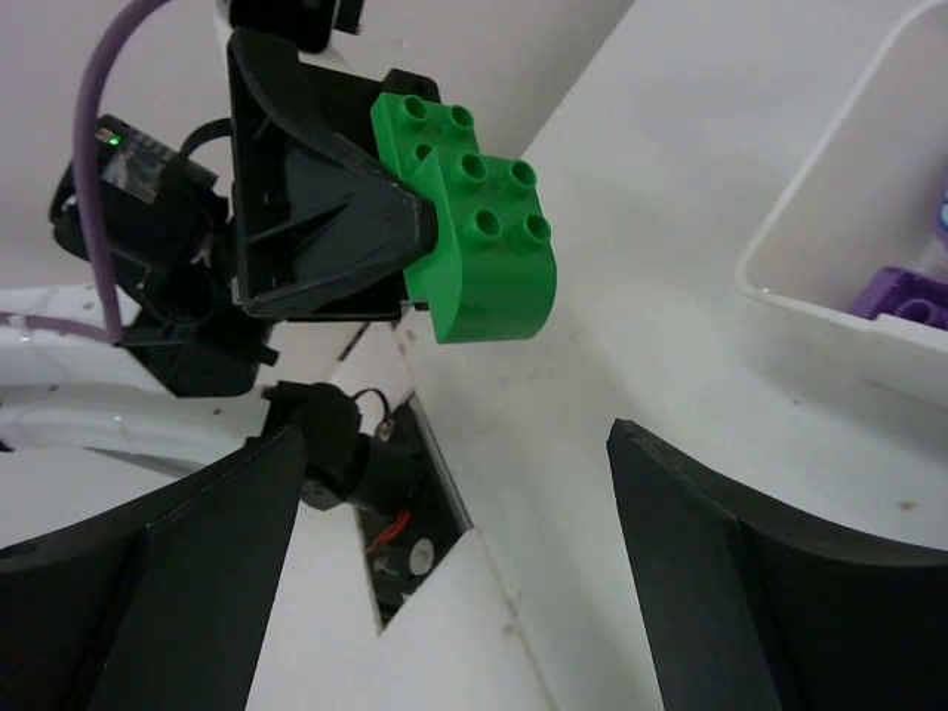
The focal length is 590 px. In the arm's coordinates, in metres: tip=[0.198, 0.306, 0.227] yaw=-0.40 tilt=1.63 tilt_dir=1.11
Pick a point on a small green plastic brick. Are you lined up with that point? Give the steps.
Small green plastic brick: pixel (485, 282)
Spot straight below the gripper: (818, 632)
Error right in the picture ≈ 0.027 m (as if seen from straight overhead; perspective puts the point's pixel left of the landing spot)
Error up in the picture ≈ 0.024 m
Picture right, in the arm's axes = (cos(yaw), sin(yaw)) = (cos(-0.40), sin(-0.40)) = (0.921, -0.389)
Picture up, in the arm's axes = (-sin(yaw), cos(yaw)) = (0.389, 0.921)
Move = error right * picture right + error up * picture up = 0.027 * (0.921, -0.389) + 0.024 * (0.389, 0.921) = (0.034, 0.012) m
Target = tip + move = (0.198, 0.306) + (0.034, 0.012) = (0.232, 0.318) m
Distance to move = sqrt(0.034^2 + 0.012^2) = 0.036 m
Lined up (within 0.02 m)? 0.036 >= 0.02, so no
